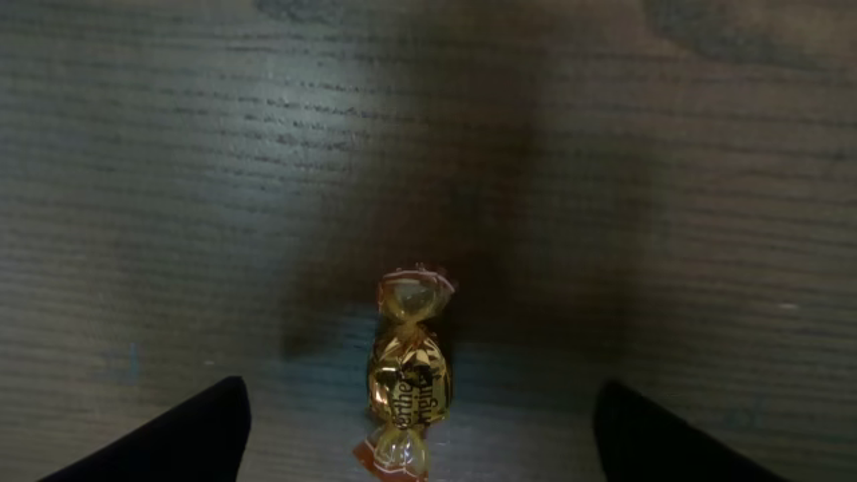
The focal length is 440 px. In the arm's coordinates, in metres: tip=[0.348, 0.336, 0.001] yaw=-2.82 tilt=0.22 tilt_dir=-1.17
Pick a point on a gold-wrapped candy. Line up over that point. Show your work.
Gold-wrapped candy: pixel (409, 374)
Where the gripper would land: (427, 375)
Error right in the picture ≈ -0.004 m
Error up in the picture ≈ 0.000 m
Picture right, in the arm's axes = (cos(yaw), sin(yaw)) = (cos(-2.82), sin(-2.82)) = (-0.949, -0.316)
Picture up, in the arm's axes = (-sin(yaw), cos(yaw)) = (0.316, -0.949)
Move = error right × picture right + error up × picture up = -0.004 × (-0.949, -0.316) + 0.000 × (0.316, -0.949) = (0.004, 0.001) m
Target = tip + move = (0.348, 0.336) + (0.004, 0.001) = (0.352, 0.337) m
Distance to move = √(0.004² + 0.001²) = 0.004 m
Lined up already (within 0.02 m)? 0.004 < 0.02, so yes
